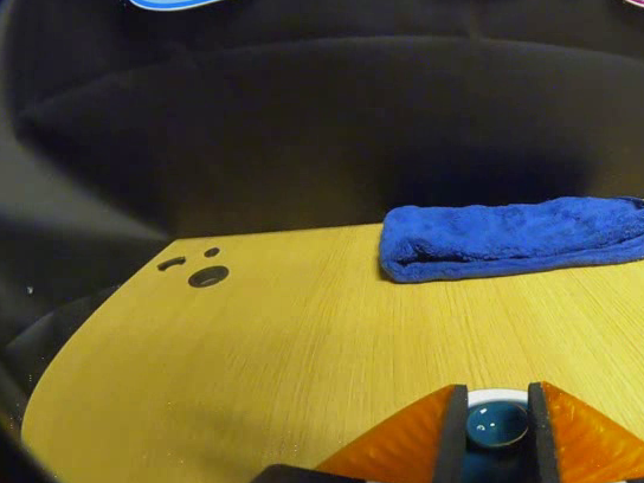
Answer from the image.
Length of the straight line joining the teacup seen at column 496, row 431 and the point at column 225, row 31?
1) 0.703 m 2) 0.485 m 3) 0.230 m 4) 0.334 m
2)
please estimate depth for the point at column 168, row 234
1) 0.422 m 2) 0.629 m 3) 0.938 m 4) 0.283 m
2)
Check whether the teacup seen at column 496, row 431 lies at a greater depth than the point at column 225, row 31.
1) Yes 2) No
2)
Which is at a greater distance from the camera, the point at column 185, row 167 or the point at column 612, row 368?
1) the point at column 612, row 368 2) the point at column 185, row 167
2)
